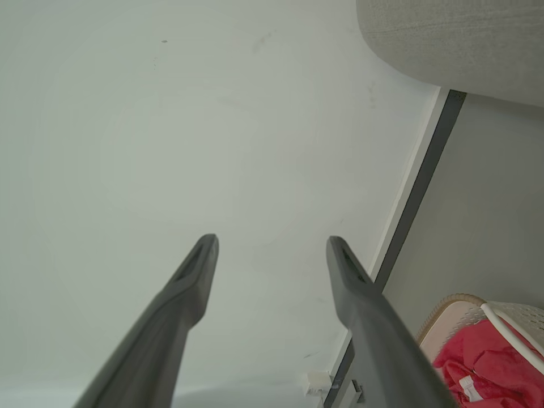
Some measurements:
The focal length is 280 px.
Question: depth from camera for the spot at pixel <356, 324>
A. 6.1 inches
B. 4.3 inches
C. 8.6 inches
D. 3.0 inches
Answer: D.

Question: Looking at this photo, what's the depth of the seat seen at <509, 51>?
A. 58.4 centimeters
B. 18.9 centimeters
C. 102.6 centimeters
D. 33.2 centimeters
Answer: B.

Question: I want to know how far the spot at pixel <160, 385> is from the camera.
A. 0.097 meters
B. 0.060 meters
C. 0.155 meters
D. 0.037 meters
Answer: B.

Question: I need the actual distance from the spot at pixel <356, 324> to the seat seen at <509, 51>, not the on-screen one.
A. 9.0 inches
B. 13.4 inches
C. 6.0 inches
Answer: A.

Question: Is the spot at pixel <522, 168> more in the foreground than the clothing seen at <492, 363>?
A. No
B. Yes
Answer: A.

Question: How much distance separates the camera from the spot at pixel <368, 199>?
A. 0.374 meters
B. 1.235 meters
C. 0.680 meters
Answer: C.

